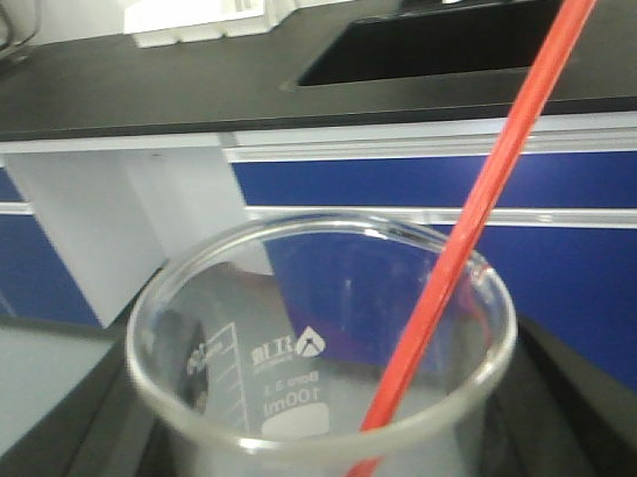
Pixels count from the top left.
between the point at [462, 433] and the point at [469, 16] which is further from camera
the point at [469, 16]

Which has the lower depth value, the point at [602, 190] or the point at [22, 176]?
the point at [602, 190]

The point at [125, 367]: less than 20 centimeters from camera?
yes

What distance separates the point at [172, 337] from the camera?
about 10.7 centimeters

